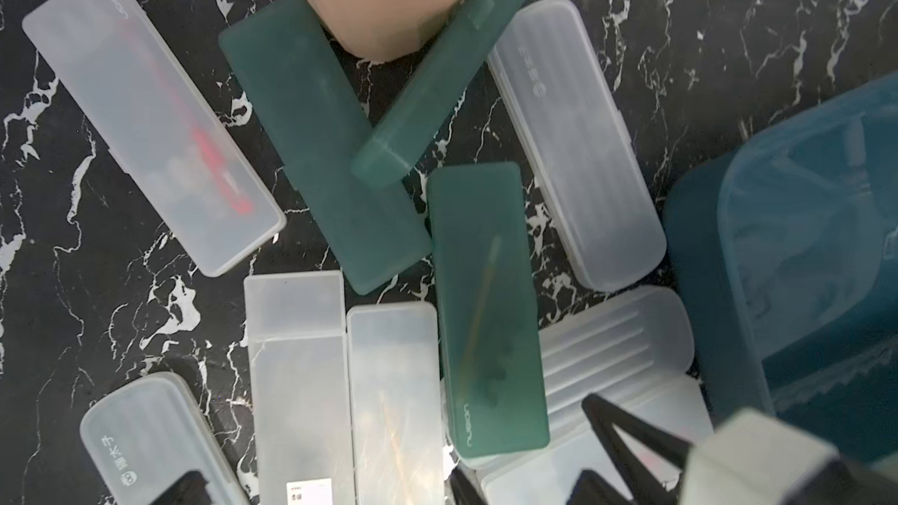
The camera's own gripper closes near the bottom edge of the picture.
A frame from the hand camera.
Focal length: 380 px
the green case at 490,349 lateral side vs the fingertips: Right
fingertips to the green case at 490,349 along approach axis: 140 millimeters
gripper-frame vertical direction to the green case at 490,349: Down
